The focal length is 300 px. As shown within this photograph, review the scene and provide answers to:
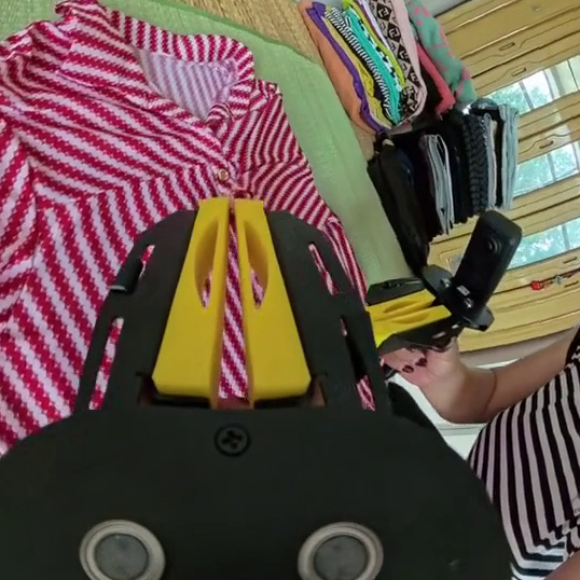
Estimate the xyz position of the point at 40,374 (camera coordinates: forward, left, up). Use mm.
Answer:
(145, 146, -62)

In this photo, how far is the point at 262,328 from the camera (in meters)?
0.08

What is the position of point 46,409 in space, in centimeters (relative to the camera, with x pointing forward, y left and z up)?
(14.5, 14.2, -8.4)

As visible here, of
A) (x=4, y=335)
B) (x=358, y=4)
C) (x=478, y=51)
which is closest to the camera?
(x=4, y=335)

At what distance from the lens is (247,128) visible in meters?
0.34

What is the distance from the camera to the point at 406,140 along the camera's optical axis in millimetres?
1014

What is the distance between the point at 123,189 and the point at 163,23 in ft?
0.77

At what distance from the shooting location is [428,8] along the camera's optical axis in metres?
0.88

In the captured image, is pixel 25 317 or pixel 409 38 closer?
pixel 25 317

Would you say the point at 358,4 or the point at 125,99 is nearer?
the point at 125,99

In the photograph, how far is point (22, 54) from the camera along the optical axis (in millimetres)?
115

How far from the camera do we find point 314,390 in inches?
2.91

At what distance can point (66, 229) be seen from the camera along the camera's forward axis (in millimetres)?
164

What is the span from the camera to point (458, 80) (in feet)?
2.68

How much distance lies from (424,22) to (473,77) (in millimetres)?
467

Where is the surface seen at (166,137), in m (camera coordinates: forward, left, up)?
(0.233, 0.110, 0.135)

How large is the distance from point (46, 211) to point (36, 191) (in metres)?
0.02

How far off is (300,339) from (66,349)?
0.17 metres

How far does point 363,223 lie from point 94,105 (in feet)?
1.73

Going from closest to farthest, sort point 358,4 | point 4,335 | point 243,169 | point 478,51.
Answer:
1. point 4,335
2. point 243,169
3. point 358,4
4. point 478,51

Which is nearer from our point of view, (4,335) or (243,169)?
(4,335)

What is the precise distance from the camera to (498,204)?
1.00 meters

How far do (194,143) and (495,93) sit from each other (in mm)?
1444
